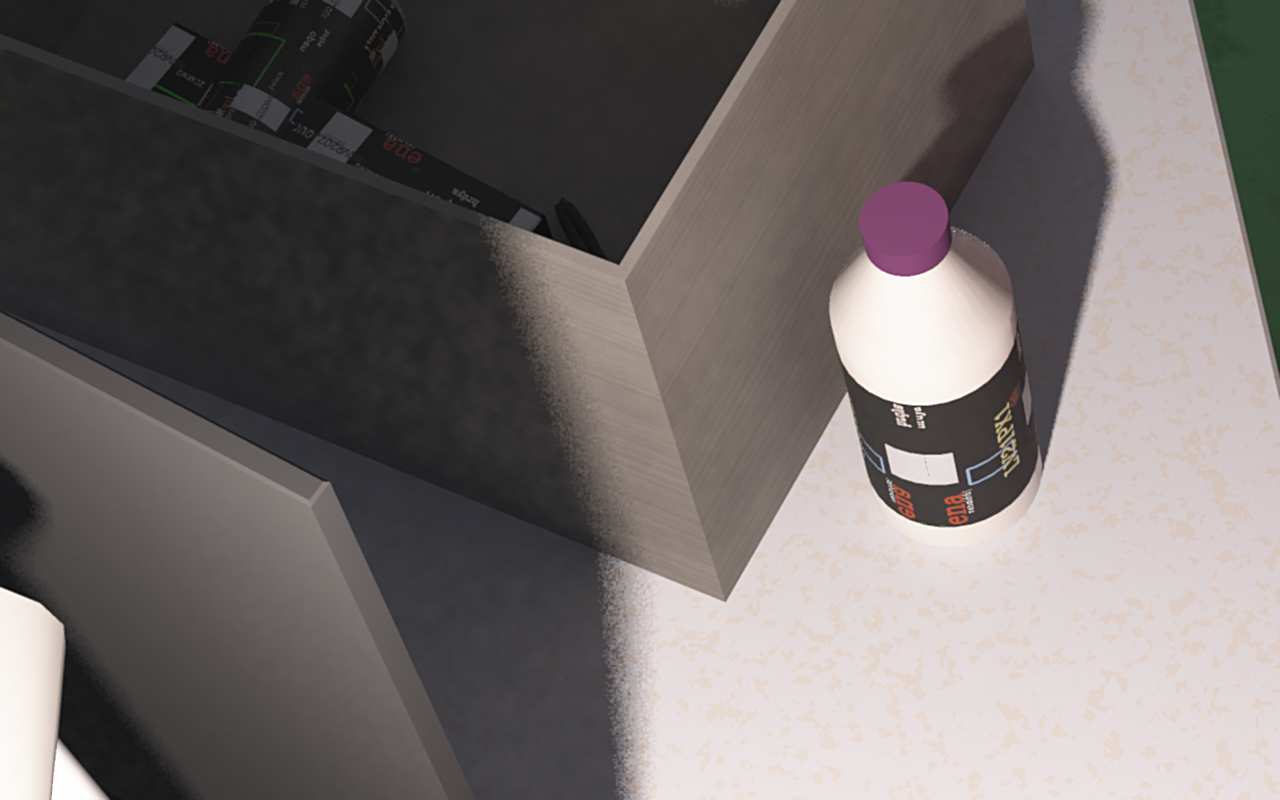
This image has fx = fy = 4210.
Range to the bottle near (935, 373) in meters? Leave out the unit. 1.44
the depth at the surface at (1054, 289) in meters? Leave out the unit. 1.60
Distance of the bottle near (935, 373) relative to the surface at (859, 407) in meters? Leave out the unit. 0.05
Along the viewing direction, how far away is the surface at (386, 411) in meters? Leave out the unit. 1.56
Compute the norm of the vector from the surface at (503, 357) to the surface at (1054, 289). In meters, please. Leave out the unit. 0.24
